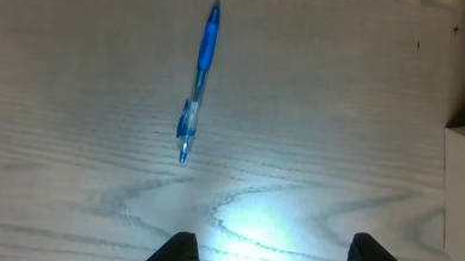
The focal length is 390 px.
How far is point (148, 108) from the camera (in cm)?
35.2
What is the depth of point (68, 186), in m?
0.36
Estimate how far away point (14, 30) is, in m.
0.33
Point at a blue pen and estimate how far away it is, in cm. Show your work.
Location: (188, 120)
Edges: (179, 157), (217, 1)
Apparent size = √((217 − 179)² + (157 − 1)²) = 161 px
Physical size ≈ 14.5 cm
Distance from the camera = focal length × physical size / apparent size = 390 × 14.5 / 161 = 35.1 cm
